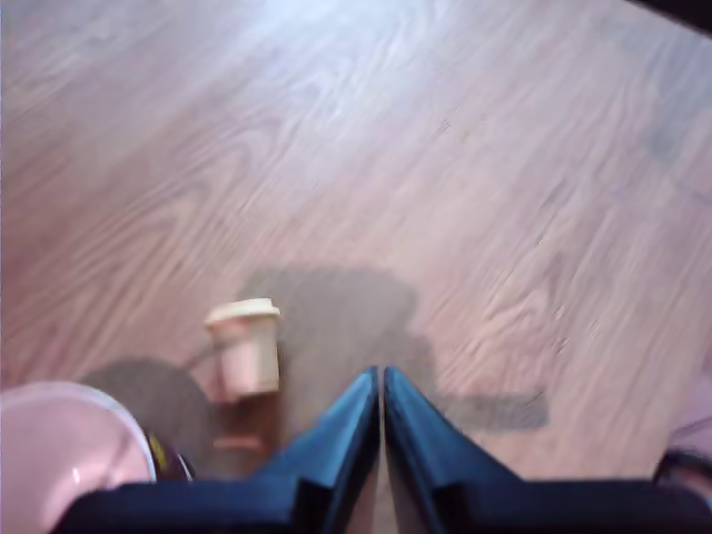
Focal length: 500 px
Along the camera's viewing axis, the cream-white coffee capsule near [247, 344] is 262 mm out.
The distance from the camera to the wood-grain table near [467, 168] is 323 mm.
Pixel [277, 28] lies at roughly 374 mm from the camera.
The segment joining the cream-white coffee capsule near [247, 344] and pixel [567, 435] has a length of 167 mm.
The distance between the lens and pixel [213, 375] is 260 mm.
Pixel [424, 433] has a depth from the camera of 94 mm.
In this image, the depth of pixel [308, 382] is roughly 260 mm.
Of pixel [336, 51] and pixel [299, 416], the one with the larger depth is pixel [336, 51].
